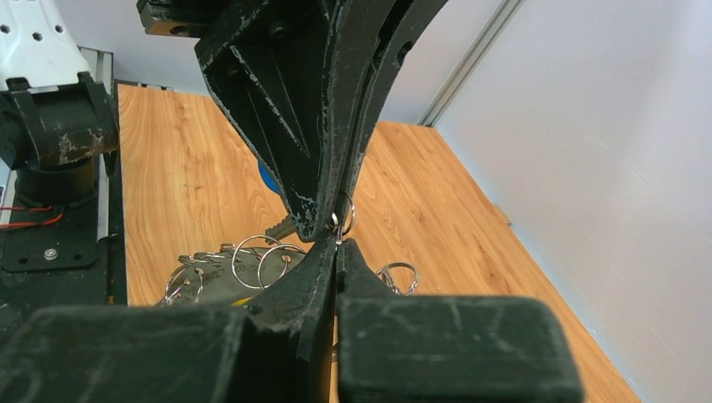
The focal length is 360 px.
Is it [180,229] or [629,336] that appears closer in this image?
[180,229]

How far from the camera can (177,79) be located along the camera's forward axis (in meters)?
0.655

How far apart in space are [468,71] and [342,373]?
3.103 feet

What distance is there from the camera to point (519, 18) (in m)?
0.771

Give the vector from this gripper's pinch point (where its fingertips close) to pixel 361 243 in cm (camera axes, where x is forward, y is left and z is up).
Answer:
(40.1, -2.0, -4.8)

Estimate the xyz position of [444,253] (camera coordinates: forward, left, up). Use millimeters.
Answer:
(620, -159, -93)

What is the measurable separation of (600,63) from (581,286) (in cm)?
41.1

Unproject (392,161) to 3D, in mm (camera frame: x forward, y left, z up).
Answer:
(745, -83, 78)

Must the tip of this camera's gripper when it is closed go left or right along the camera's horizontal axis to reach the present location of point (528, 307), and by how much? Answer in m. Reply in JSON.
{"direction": "right", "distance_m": 0.023}

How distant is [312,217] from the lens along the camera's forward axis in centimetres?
14.3

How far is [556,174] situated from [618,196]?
0.114m

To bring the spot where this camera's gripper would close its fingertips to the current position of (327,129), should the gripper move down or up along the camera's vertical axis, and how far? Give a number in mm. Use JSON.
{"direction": "up", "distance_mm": 41}

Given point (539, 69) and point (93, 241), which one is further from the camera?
point (539, 69)

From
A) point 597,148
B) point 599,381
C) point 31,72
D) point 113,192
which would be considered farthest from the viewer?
point 597,148

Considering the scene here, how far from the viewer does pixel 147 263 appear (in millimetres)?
388

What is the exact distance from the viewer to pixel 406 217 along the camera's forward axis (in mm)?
641

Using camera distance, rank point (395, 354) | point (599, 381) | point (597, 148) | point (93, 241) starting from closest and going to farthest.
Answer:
point (395, 354) < point (93, 241) < point (599, 381) < point (597, 148)

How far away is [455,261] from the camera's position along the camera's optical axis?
0.616 m

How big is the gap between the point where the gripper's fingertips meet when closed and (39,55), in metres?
0.313

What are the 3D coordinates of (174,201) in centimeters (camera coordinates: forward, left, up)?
(45.4, 22.6, -0.2)

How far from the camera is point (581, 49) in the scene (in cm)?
67.2

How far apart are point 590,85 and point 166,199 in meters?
0.736

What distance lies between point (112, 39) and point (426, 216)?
603 millimetres

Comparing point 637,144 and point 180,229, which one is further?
point 637,144

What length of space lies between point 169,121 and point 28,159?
25.4cm

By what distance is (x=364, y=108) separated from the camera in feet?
0.408

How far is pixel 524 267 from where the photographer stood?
0.697 meters
